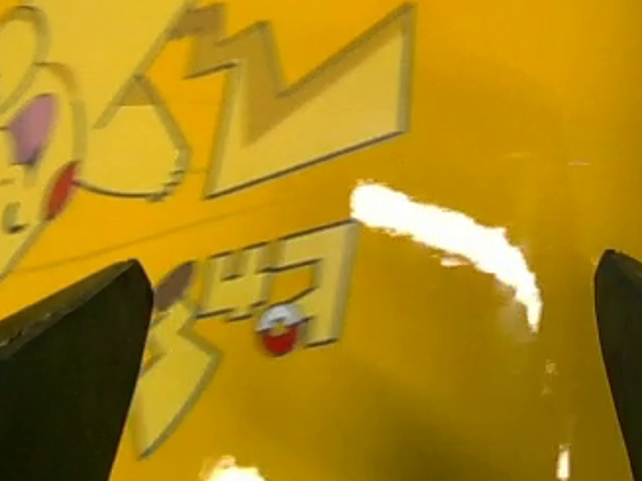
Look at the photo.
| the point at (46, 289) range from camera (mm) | 258 |
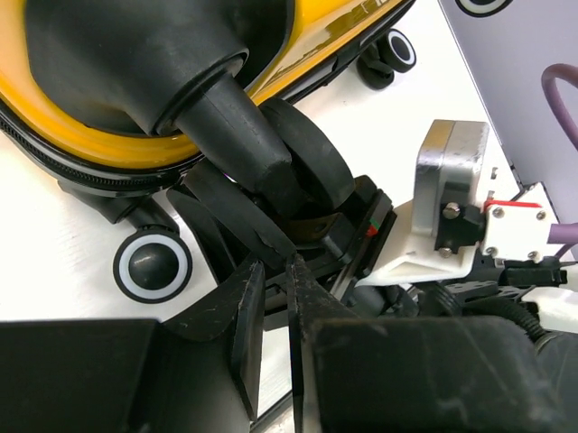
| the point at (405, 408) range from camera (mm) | 29 |
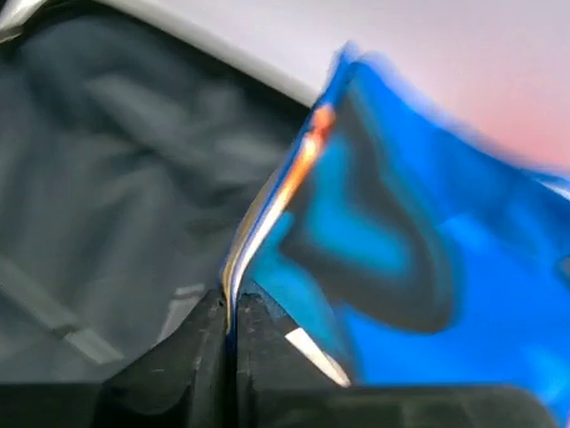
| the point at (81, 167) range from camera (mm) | 430 |
